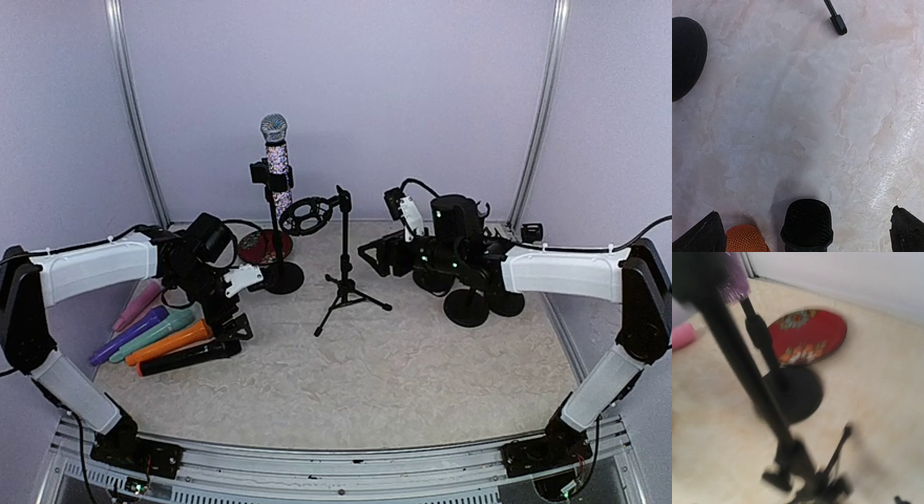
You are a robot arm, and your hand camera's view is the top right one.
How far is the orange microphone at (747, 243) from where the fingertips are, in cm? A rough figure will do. 11cm
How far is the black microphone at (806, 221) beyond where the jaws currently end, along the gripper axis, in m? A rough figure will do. 0.04m
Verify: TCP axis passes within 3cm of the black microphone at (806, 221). no
